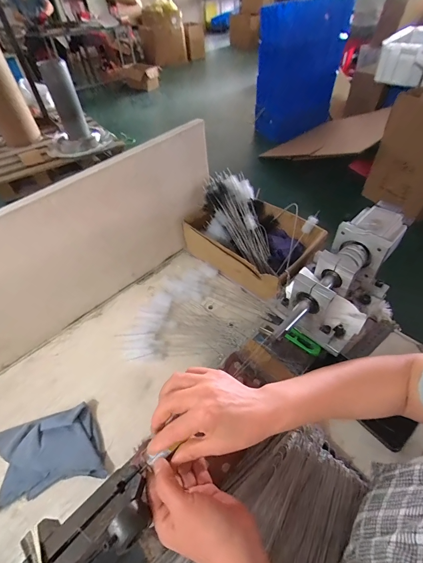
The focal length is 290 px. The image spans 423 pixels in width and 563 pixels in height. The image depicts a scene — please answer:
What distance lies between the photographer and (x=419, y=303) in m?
1.94

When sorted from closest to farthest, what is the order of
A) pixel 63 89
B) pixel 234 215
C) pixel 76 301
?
pixel 76 301 → pixel 234 215 → pixel 63 89

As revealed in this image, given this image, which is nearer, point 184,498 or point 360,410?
point 184,498

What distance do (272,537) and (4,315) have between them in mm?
535

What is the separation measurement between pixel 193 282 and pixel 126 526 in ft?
1.48

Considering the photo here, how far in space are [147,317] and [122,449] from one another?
239mm

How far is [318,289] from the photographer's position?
42.1 centimetres

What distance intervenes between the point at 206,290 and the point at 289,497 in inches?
15.39

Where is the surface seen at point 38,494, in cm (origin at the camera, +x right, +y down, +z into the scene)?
(-25.3, 31.1, 42.5)

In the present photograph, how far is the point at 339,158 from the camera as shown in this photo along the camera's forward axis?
6.516 ft

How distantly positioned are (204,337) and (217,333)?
0.03m

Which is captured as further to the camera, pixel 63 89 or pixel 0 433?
pixel 63 89

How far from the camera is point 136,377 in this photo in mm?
541

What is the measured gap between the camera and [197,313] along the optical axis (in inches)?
24.51

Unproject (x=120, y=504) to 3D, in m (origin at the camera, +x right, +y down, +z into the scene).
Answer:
(-0.087, 0.214, 0.279)

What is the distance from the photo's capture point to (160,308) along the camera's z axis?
2.015 feet

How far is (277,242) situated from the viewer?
68.0cm

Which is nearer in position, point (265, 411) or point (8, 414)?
point (265, 411)

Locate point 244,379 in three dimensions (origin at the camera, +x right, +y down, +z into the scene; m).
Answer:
(0.053, 0.156, 0.461)

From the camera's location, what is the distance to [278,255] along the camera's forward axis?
2.207 ft

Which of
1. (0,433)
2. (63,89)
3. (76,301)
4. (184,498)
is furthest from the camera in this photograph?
(63,89)

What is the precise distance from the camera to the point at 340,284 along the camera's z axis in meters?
0.47

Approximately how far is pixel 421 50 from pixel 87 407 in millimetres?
2527
